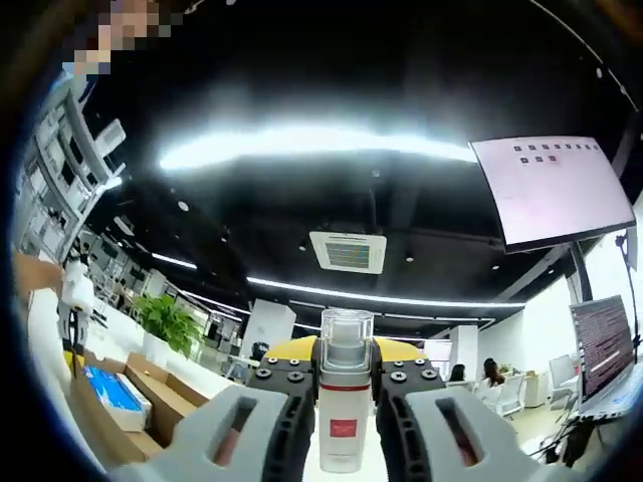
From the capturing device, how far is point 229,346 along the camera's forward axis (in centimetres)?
454.9

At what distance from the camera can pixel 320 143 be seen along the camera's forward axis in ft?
6.181

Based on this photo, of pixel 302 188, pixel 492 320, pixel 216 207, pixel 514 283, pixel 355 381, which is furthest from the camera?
pixel 492 320

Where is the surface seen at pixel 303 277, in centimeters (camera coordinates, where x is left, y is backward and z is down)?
(62.8, -390.1, 61.3)

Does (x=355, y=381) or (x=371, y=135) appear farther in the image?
(x=371, y=135)

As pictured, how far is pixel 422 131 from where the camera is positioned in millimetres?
1630

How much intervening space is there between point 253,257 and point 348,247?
1.891m

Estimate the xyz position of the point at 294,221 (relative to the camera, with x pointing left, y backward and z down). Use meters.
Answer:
(0.570, -2.784, -0.315)

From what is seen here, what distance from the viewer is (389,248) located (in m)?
2.951

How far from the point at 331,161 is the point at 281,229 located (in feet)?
4.354

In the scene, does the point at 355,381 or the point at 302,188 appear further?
the point at 302,188

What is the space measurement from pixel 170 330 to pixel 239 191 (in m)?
2.208

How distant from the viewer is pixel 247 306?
5316mm

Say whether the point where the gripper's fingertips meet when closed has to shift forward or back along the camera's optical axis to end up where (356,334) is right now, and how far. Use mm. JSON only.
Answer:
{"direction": "back", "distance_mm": 29}

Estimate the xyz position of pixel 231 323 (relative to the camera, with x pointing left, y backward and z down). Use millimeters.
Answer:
(2861, -4924, 2134)

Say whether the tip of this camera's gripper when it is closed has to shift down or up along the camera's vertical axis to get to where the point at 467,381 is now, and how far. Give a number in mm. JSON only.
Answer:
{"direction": "down", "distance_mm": 1665}

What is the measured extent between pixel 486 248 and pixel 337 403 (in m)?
3.375

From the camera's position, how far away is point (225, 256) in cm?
380.5

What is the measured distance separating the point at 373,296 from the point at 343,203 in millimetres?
2286

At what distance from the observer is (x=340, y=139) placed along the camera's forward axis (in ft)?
6.009

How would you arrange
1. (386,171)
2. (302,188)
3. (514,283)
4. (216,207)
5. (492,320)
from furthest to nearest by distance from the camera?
(492,320), (514,283), (216,207), (302,188), (386,171)

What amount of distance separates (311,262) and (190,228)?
2424mm

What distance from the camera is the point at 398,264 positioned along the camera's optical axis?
320.6cm

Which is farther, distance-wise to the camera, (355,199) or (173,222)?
(173,222)

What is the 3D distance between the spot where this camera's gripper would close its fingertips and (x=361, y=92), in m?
1.894

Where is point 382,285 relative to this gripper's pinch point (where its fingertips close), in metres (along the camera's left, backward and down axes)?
(-0.802, -3.619, 0.686)

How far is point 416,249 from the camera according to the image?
9.457 feet
